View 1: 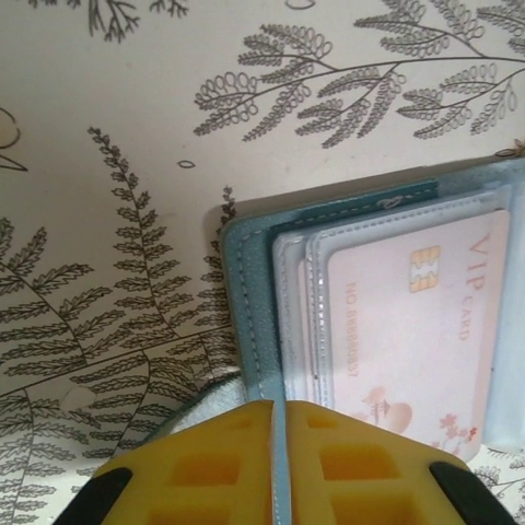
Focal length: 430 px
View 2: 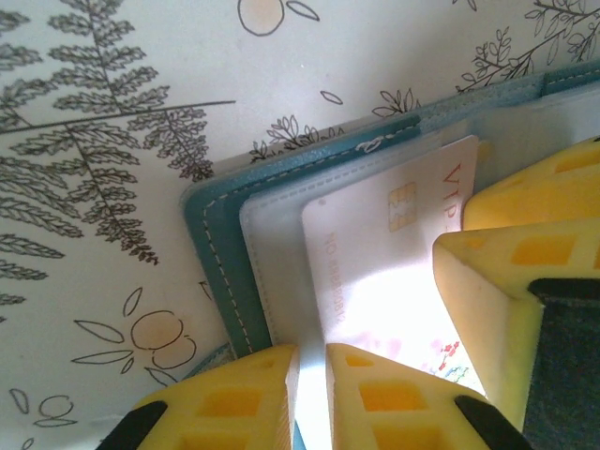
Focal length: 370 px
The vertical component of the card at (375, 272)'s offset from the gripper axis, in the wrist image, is 0.8 in up.
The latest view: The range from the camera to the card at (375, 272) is 3.7 in.
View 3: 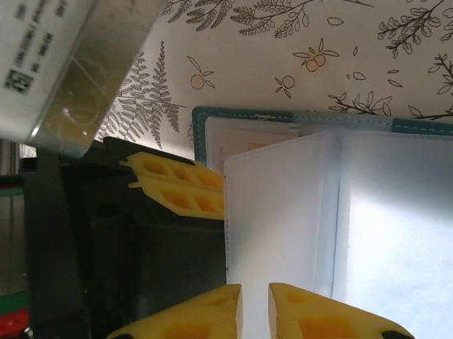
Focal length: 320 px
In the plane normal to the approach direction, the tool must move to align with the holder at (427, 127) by 2.6 in to the right and 1.5 in up.
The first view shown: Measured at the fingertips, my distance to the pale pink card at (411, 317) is 1.7 in.
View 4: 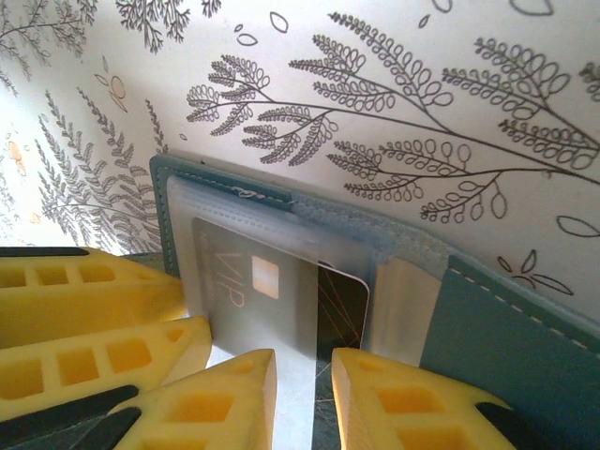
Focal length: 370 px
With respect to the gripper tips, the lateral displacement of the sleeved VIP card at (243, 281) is 0.7 in to the left.
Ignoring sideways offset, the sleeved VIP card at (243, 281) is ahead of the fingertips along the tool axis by 0.7 in.
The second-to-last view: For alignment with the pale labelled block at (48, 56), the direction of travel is left.
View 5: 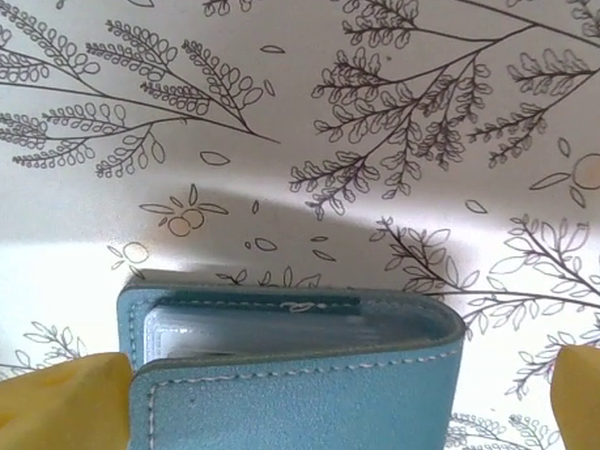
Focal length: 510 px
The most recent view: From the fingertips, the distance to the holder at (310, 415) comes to 0.5 in.
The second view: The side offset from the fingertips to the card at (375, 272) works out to 0.7 in to the right.
